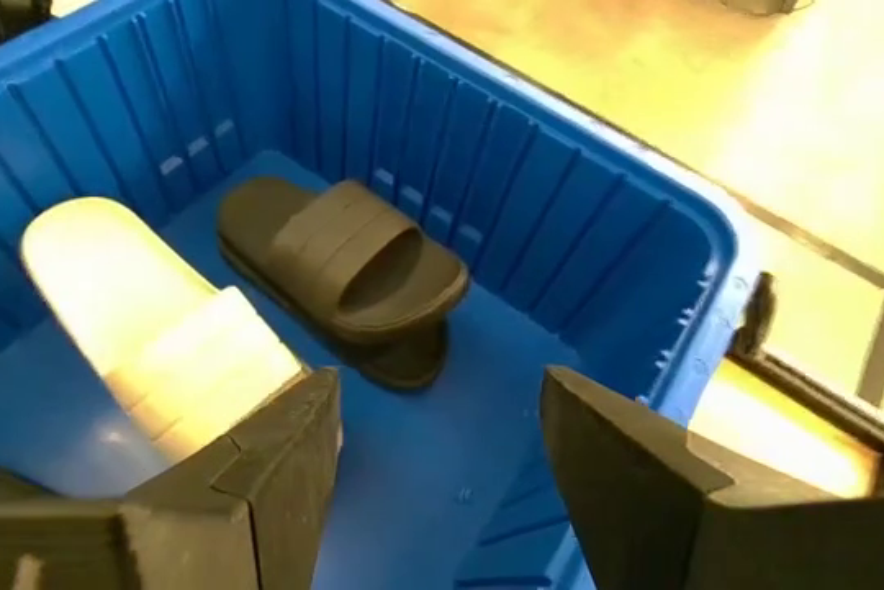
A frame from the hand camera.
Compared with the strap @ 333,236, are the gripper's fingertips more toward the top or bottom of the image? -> The gripper's fingertips are nearer the bottom of the image than the strap @ 333,236.
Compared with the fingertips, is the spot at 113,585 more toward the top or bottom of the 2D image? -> The spot at 113,585 is nearer the bottom of the 2D image than the fingertips.
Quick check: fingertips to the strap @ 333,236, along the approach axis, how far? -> The remaining forward travel before the fingers are even with the strap @ 333,236 is 25.0 cm.
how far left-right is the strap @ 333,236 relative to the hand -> To line the gripper up with the strap @ 333,236, it needs to move 5.5 cm to the left.
